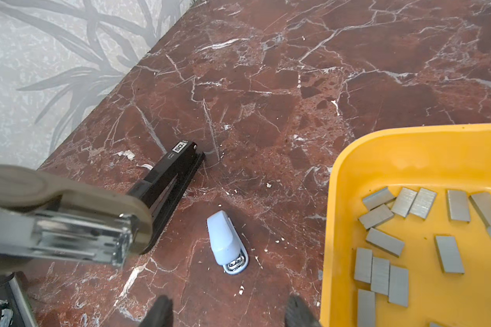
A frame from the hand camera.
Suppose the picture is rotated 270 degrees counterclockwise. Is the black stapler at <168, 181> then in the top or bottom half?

Top

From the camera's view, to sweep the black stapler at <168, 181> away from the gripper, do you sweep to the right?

No

